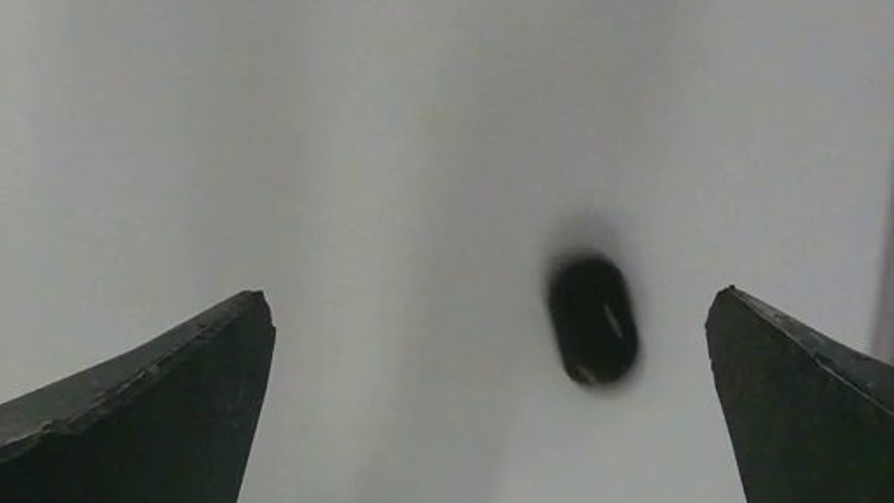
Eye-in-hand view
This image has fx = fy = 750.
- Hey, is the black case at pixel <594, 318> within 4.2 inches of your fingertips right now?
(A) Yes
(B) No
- (B) No
